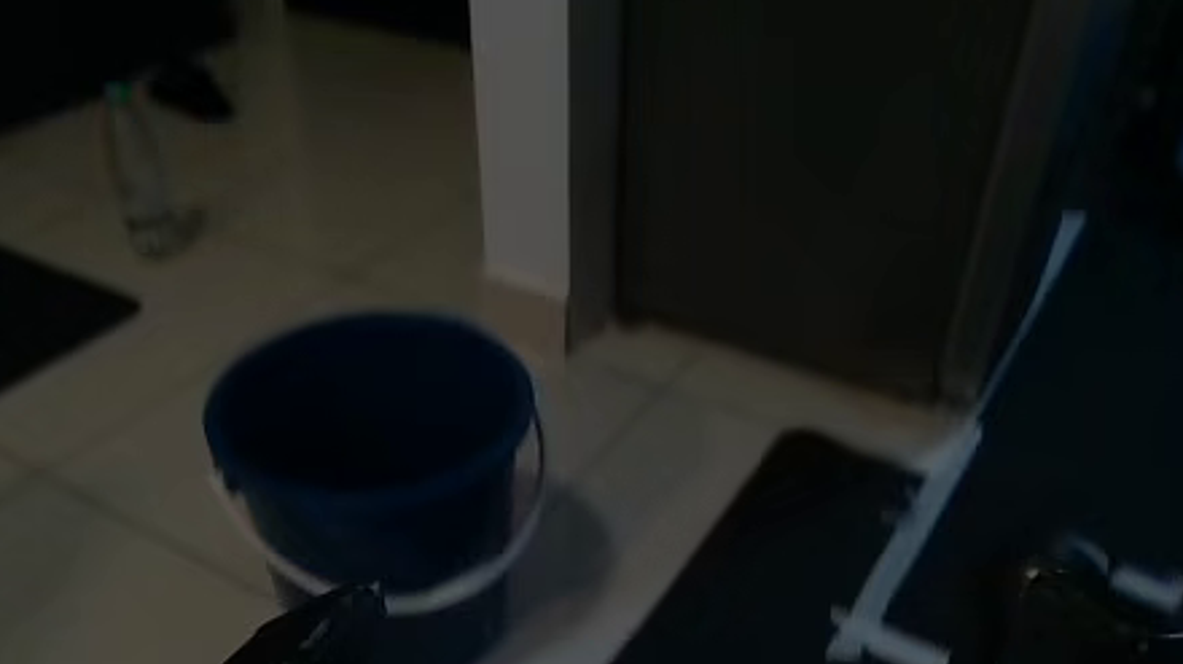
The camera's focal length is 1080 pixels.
I'd like the distance from the camera to the blue bucket located at [375, 469]. Give it in cm. Reply in plain English.
The range from the camera to the blue bucket located at [375, 469] is 100.8 cm.
Width of the blue bucket located at [375, 469] please. Give it in cm. Reply in plain English.
The blue bucket located at [375, 469] measures 23.3 cm across.
